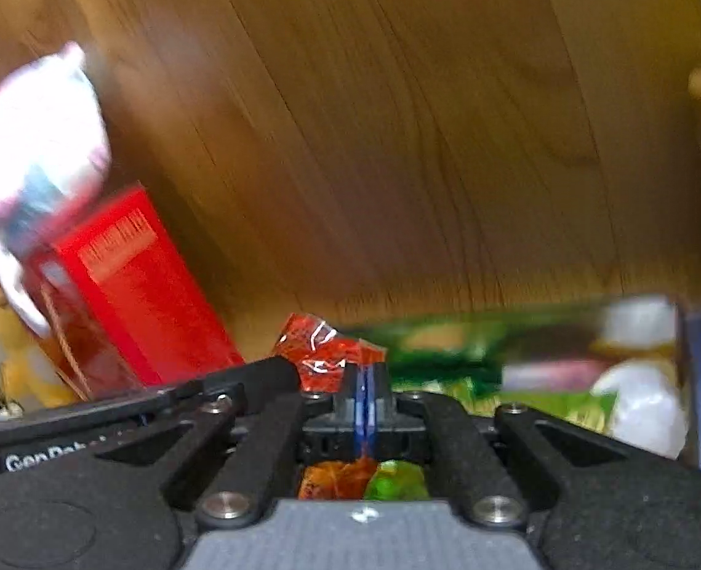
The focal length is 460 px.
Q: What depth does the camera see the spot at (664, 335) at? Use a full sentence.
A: The camera is separated from the spot at (664, 335) by 141 mm.
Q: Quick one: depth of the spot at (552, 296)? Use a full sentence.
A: From where the picture was taken, the spot at (552, 296) is about 286 mm away.
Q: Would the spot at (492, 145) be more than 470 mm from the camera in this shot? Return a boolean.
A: false
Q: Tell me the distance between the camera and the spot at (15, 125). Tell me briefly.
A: The scene depth at the spot at (15, 125) is 245 mm.
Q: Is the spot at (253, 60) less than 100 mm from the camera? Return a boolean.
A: false
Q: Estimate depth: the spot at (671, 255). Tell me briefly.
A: The spot at (671, 255) sits 232 mm from the camera.
